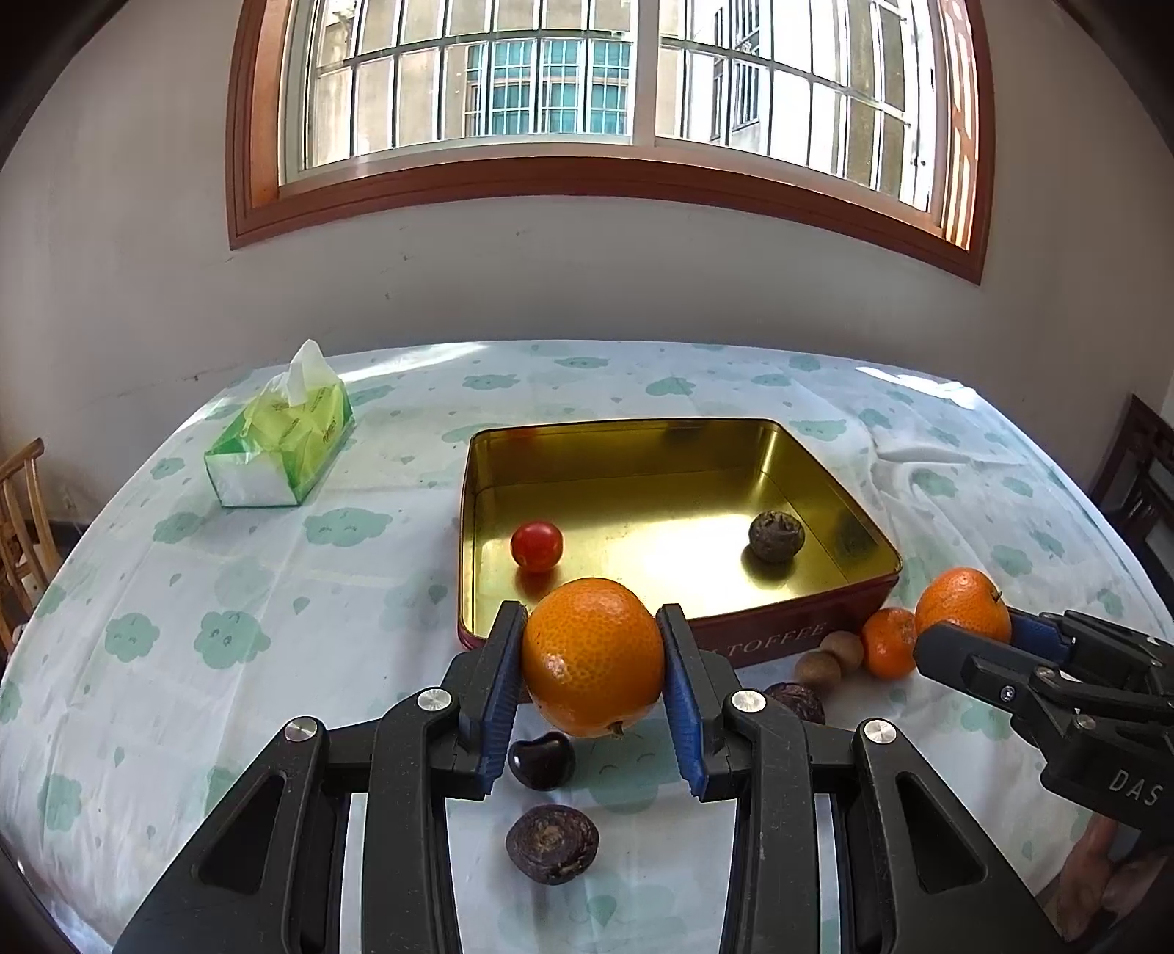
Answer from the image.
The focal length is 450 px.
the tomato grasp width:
1.2 in
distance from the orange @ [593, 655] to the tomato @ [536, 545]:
6.3 in
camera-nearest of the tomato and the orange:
The orange
